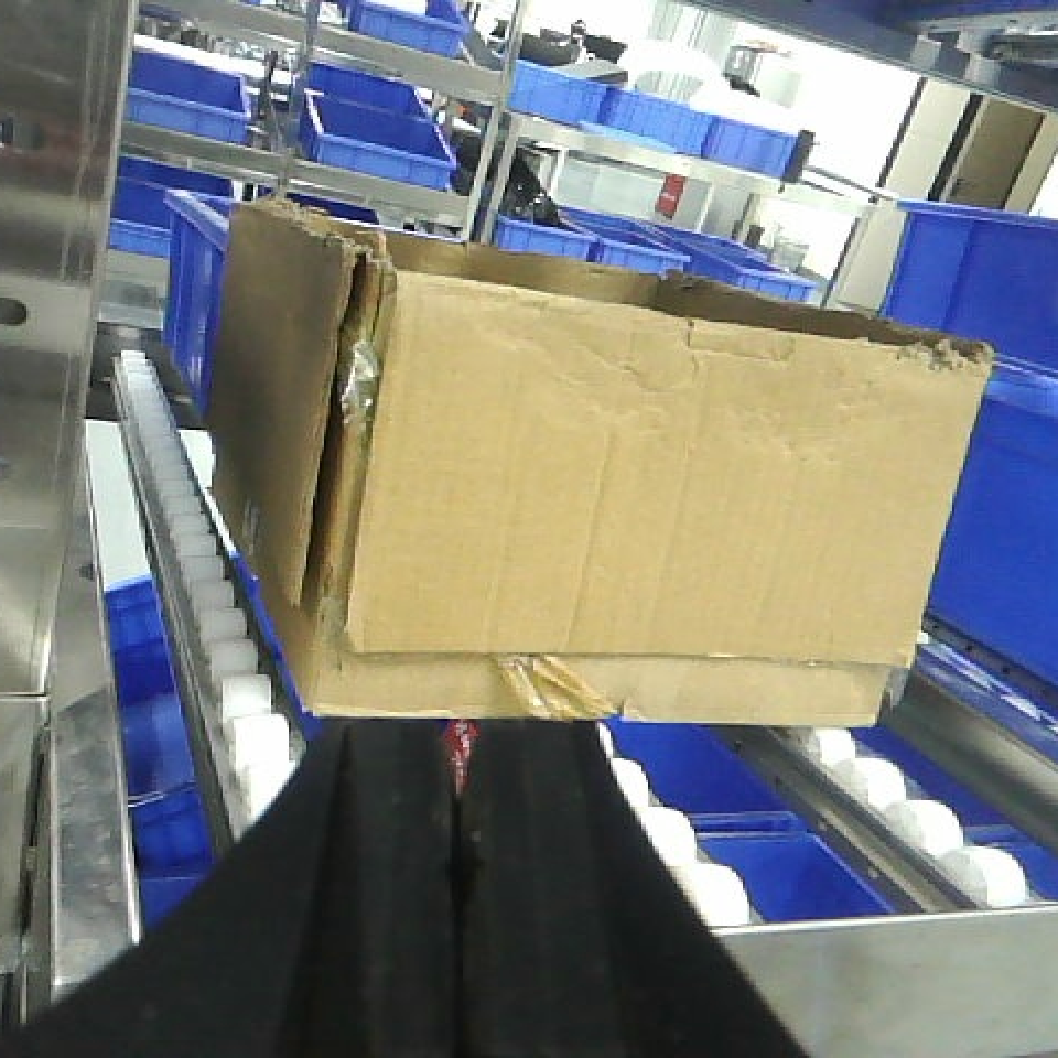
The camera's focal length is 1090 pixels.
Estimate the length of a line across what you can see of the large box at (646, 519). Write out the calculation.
Actual size ≈ 38.6 cm
Opposite edges: (219, 442), (930, 571)
Size in the image = √((930 − 219)² + (571 − 442)²) = 723 px
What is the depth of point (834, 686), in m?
0.540
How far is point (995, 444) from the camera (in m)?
0.808
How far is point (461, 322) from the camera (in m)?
0.411
